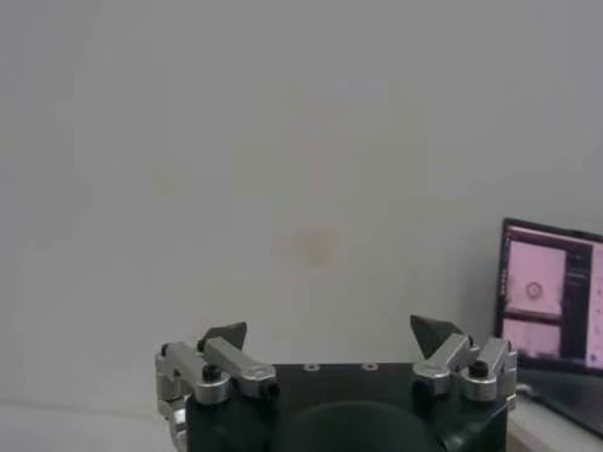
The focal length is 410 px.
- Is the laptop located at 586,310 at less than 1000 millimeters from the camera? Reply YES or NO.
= YES.
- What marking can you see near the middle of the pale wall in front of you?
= A faint yellowish-brown smudge
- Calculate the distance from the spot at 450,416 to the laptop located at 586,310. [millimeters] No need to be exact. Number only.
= 687
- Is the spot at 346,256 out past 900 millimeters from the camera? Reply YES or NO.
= NO.
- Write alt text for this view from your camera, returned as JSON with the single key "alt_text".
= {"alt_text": "A black and silver robot gripper in front of a plain pale wall, with a lit screen at the right edge."}
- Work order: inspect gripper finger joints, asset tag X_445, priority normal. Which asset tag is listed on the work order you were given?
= The asset tag listed is X_445.
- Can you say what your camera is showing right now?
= My open gripper is at the bottom of the view facing a mostly blank whitish wall, with a screen showing a pinkish image off to the right.
